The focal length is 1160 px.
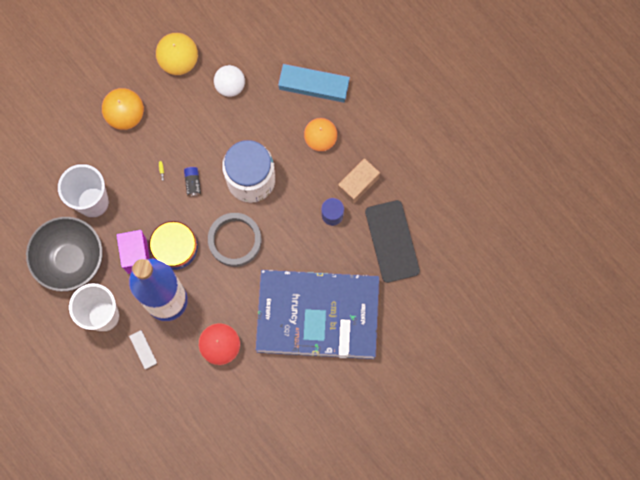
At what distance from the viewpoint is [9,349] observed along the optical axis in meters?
2.086

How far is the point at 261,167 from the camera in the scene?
2042mm

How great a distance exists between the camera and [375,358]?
2.083 m

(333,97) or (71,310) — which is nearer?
(71,310)

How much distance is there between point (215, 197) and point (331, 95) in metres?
0.287

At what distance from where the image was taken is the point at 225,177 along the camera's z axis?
2071mm

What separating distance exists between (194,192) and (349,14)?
459mm

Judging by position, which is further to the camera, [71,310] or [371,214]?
[371,214]

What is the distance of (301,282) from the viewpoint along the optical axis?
6.812ft

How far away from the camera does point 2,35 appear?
2.217 metres

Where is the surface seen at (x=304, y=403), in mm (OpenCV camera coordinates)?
(-27, 290, 2065)

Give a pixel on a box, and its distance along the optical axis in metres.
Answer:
(358, 181), 2.112 metres

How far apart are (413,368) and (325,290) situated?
0.210 m

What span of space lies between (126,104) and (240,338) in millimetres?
472

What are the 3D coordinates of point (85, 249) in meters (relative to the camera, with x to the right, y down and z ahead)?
(-0.427, 0.017, 2.121)

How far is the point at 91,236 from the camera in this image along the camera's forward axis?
6.908 ft

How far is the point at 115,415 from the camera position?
2.060 metres

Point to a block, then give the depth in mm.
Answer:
(132, 249), 2059 mm

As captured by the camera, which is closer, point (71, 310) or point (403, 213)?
point (71, 310)
